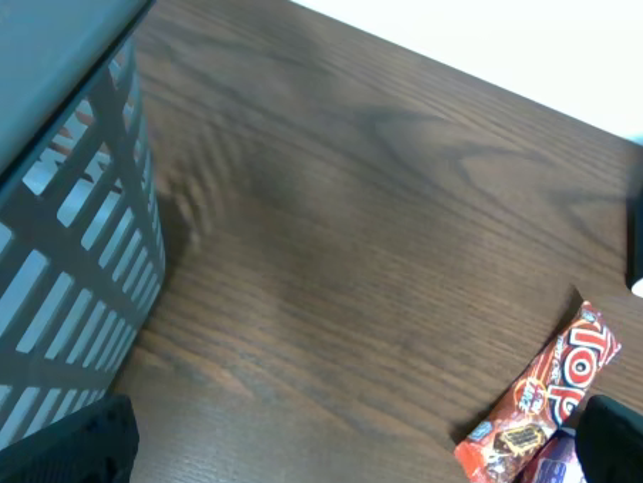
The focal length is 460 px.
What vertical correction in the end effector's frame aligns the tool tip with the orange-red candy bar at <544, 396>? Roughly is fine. Shift 0.17 metres down.
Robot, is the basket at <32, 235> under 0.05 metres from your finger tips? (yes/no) No.
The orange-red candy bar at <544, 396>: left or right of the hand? The answer is right.
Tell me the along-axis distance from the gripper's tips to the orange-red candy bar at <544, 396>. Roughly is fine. About 0.20 metres.
